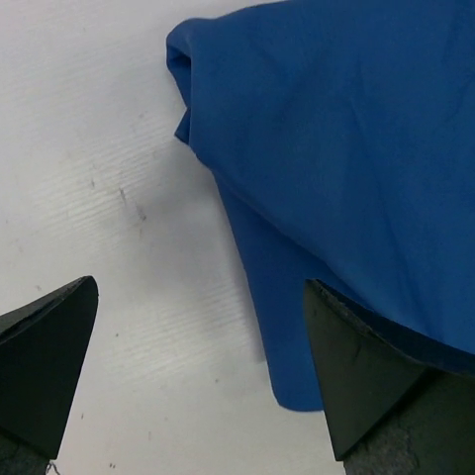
Q: To center the gripper on the blue cloth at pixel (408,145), go left or right? Format: JSON
A: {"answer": "right"}
